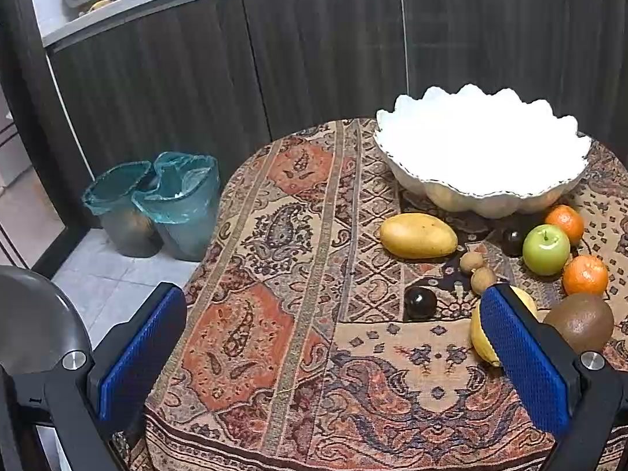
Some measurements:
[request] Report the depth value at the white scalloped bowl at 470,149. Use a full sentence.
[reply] The white scalloped bowl at 470,149 lies at roughly 49.2 centimeters from the camera.
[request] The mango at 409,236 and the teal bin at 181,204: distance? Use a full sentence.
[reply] The teal bin at 181,204 lies at a distance from the mango at 409,236 of about 81.5 centimeters.
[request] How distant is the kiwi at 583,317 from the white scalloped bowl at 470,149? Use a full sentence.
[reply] In the real scene, the white scalloped bowl at 470,149 and the kiwi at 583,317 are separated by 32.5 centimeters, point to point.
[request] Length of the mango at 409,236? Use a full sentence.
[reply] Measured end to end, the mango at 409,236 is approximately 7.5 centimeters.
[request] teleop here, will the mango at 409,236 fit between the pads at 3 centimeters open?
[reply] No.
